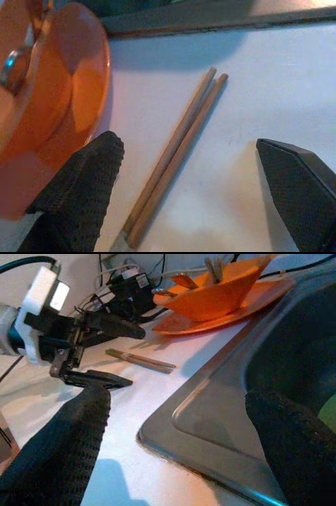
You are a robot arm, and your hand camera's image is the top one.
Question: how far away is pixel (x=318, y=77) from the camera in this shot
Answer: I'd estimate 4 in.

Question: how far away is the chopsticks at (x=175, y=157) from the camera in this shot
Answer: I'd estimate 5 in.

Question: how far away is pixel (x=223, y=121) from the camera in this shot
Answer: I'd estimate 5 in.

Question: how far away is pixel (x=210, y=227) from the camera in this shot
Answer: I'd estimate 4 in.

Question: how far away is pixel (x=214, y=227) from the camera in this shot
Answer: I'd estimate 4 in.

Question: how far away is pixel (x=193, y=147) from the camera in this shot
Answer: I'd estimate 5 in.

